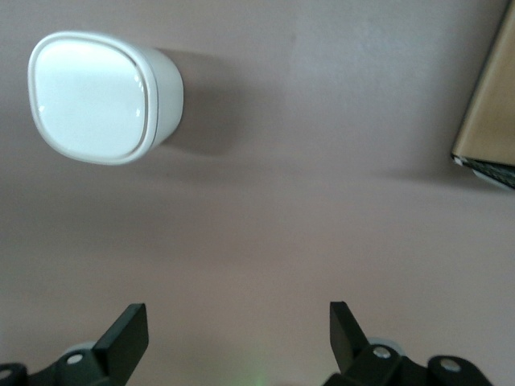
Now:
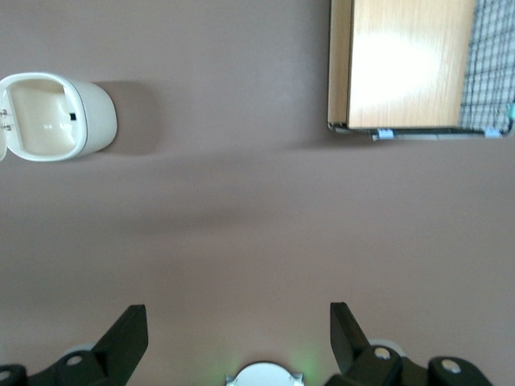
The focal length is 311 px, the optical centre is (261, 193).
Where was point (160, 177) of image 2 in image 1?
[223, 182]
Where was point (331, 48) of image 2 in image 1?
[495, 57]
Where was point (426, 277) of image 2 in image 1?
[507, 342]
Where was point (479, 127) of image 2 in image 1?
out of view
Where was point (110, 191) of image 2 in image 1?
[157, 188]
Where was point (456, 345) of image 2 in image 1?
out of view
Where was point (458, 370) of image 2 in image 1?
on the gripper
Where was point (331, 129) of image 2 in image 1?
[455, 163]
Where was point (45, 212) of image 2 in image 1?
[73, 199]
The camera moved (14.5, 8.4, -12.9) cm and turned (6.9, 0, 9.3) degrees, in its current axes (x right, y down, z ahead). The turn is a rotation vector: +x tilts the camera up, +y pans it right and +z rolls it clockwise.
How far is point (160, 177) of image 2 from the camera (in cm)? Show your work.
Match in image 1: (223, 182)
Lens distortion: small
Without the rotation = (223, 182) rotated by (-6.9, 0, -9.3) degrees = (225, 226)
Shift in x = 225 - 160 = 65 px
Pixels from centre = 225 - 261 = -36 px
Depth = (focal length * move right - pixels from centre * move ahead) / shift = (311 * 14.5 - (-36) * (-12.9)) / 65 = (4509.5 - 464.4) / 65 = 4045.1 / 65 = 62.2 cm
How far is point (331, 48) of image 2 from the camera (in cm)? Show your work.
Match in image 1: (495, 57)
Lens distortion: small
Without the rotation = (495, 57) rotated by (-6.9, 0, -9.3) degrees = (462, 66)
Shift in x = 462 - 331 = 131 px
Pixels from centre = 462 - 261 = 201 px
Depth = (focal length * move right - pixels from centre * move ahead) / shift = (311 * 14.5 - 201 * (-12.9)) / 131 = (4509.5 - (-2592.9)) / 131 = 7102.4 / 131 = 54.2 cm
